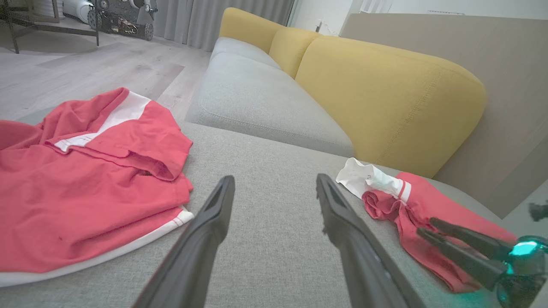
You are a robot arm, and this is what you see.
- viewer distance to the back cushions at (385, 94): 70.4 centimetres.
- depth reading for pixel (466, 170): 70.8 centimetres.
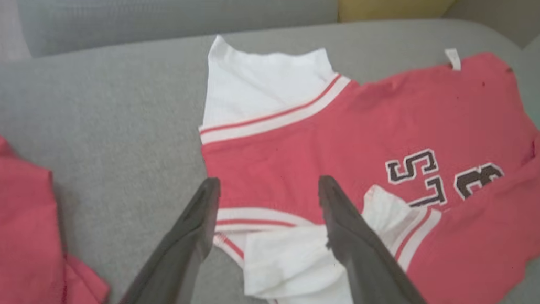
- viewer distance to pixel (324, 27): 37.1 centimetres.
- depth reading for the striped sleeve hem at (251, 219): 17.7 centimetres.
